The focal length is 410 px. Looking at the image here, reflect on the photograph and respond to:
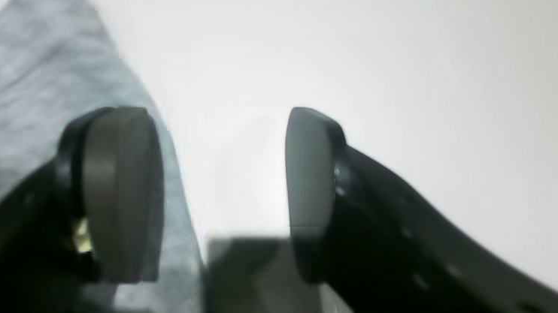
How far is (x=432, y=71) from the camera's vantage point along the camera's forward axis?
5.00 inches

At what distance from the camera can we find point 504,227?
120 mm

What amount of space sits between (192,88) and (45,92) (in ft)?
0.139

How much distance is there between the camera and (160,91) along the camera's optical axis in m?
0.125

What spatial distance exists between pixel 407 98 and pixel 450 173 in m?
0.025

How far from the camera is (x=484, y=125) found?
0.124 meters

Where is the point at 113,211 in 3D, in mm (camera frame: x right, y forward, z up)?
(-34, 81, -11)

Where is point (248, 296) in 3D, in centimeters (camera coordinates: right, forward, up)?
(-0.9, 11.7, -4.0)

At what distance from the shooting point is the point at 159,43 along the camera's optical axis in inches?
5.02

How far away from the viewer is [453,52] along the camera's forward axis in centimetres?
12.8

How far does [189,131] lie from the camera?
0.124 m

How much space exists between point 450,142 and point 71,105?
0.359 feet

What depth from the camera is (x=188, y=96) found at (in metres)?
0.125

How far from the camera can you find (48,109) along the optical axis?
4.45 inches

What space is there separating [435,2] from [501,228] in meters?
0.069

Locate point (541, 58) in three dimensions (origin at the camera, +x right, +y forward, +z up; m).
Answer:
(0.076, 0.127, 0.028)
